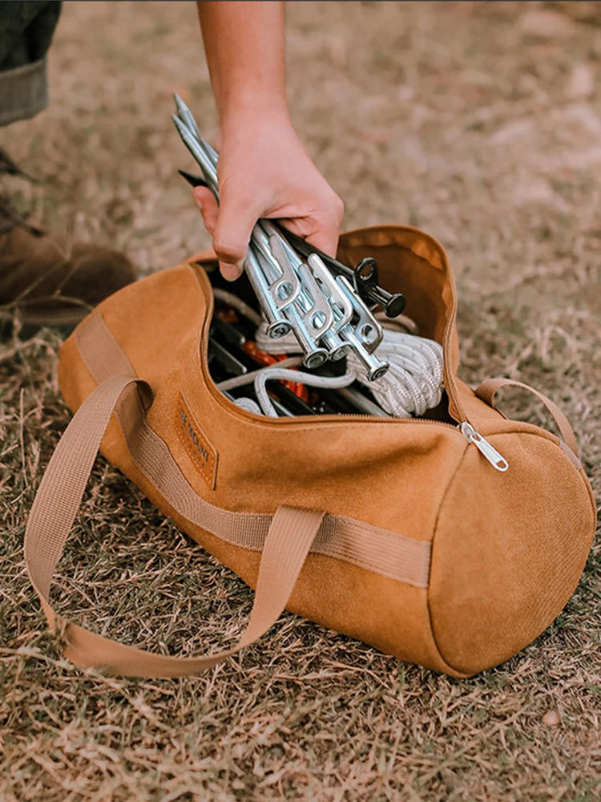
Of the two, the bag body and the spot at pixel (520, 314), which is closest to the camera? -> the bag body
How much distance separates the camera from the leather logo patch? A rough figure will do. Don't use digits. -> ninety-nine centimetres
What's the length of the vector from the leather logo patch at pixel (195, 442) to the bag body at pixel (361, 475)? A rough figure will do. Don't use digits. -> fourteen centimetres
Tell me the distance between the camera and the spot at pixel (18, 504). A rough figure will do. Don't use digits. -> one hundred eight centimetres
